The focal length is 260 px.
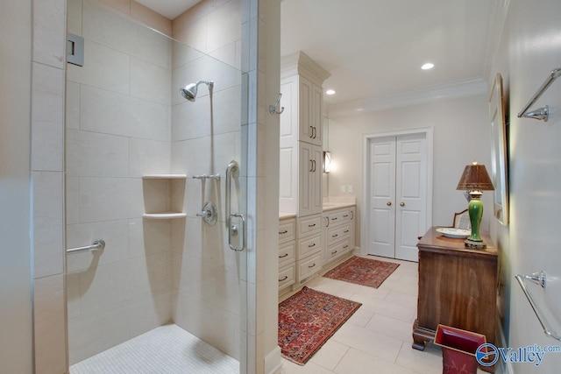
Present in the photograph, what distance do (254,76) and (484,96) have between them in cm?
369

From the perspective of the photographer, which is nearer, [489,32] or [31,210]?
[31,210]

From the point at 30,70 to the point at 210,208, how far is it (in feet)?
3.97

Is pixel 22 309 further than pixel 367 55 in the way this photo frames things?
No

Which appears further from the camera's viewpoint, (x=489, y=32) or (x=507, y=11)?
(x=489, y=32)

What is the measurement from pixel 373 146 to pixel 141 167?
3843 mm

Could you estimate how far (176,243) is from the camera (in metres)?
1.99

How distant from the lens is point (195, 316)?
1.93 meters

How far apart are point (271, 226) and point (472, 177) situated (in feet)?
5.40

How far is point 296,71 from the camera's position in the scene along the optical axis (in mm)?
3027

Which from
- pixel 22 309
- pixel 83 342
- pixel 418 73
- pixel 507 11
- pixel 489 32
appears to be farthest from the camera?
pixel 418 73

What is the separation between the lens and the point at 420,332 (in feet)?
6.44

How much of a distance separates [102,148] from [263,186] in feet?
3.64

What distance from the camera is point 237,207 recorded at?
5.55ft

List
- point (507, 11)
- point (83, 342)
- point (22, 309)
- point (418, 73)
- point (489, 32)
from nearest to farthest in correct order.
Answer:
point (22, 309) < point (83, 342) < point (507, 11) < point (489, 32) < point (418, 73)

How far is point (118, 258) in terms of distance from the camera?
1.80m

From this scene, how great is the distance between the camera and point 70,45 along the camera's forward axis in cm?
129

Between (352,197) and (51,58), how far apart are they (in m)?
4.41

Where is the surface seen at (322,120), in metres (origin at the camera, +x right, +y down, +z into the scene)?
(0.58, -0.92, 3.55)

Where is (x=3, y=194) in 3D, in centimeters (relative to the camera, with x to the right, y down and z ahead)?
(-84, 2, 77)

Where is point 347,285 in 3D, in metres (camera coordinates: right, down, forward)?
(0.85, 1.24, 3.23)

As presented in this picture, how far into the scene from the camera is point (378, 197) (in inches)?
179

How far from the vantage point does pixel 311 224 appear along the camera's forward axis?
3248 millimetres
